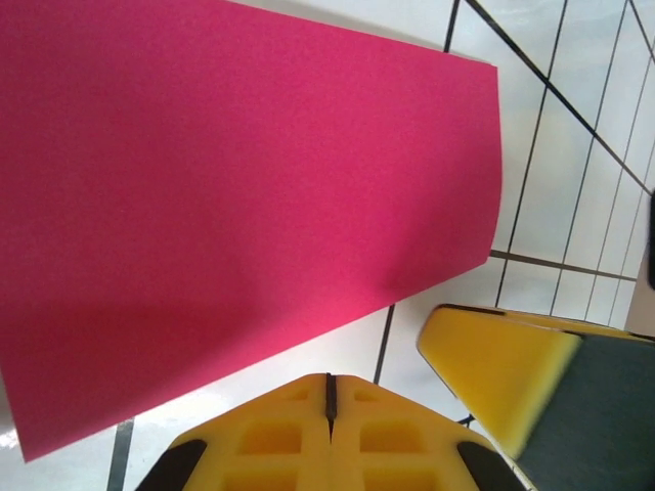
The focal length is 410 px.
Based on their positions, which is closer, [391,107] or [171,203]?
[171,203]

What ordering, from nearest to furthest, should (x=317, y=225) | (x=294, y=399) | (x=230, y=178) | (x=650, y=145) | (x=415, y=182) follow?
(x=294, y=399) < (x=230, y=178) < (x=317, y=225) < (x=415, y=182) < (x=650, y=145)

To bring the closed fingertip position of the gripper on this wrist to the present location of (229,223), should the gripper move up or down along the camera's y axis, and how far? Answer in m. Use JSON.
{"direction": "up", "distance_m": 0.041}

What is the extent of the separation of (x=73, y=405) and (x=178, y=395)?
2.5 cm

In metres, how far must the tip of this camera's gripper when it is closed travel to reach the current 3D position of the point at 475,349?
0.046

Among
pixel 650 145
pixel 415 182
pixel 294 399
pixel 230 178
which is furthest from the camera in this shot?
pixel 650 145

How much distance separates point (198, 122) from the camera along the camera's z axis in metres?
0.097

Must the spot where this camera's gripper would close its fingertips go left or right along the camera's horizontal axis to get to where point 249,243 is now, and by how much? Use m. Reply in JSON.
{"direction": "left", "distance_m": 0.022}

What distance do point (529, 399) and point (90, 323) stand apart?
0.106 meters

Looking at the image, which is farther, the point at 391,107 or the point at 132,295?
the point at 391,107

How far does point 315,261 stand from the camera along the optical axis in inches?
5.06

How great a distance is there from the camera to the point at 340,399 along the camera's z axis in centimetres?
7.8

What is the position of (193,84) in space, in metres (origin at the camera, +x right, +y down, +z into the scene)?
(-0.031, -0.038, 0.094)

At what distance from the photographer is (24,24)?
0.238 ft

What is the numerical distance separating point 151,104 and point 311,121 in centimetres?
4.6

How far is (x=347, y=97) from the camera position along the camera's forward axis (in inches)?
4.99

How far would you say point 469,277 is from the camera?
0.682ft

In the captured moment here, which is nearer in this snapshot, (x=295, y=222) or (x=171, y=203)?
(x=171, y=203)

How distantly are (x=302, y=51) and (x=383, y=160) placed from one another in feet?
0.152

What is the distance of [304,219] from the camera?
0.123 meters

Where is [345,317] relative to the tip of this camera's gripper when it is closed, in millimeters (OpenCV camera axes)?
(6, -9, 50)

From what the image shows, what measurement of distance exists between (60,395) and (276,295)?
0.188 ft

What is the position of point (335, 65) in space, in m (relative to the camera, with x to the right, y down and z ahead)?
(0.003, -0.055, 0.122)

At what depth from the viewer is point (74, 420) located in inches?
3.51

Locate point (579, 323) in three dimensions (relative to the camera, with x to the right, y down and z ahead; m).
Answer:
(0.090, 0.027, 0.142)

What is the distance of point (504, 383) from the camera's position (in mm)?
106

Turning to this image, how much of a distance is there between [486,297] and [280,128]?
0.164m
